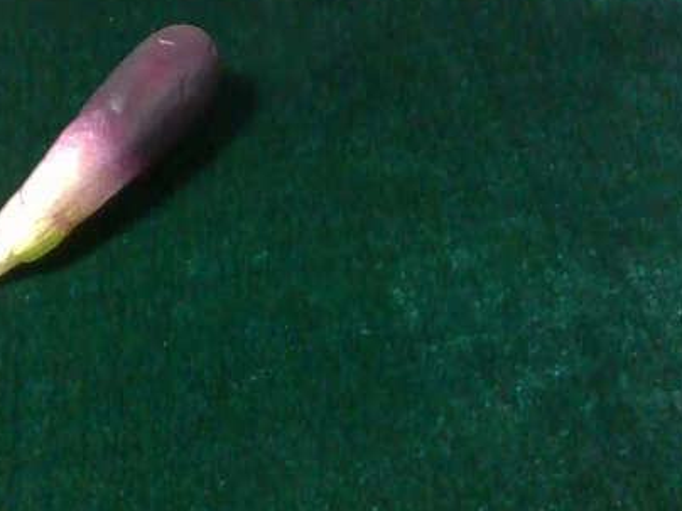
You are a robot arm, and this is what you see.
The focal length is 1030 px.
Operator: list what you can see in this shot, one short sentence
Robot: There's a purple and white eggplant-like item on a dark green surface.
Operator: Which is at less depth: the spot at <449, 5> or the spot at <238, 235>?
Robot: spot at <238, 235>
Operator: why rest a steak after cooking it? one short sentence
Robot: Resting lets the juices settle so less runs out when you slice it.
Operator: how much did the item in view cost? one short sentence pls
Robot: I can't tell its price from a photo.
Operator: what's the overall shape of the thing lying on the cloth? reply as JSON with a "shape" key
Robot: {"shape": "elongated, rounded at one end and tapering at the other"}
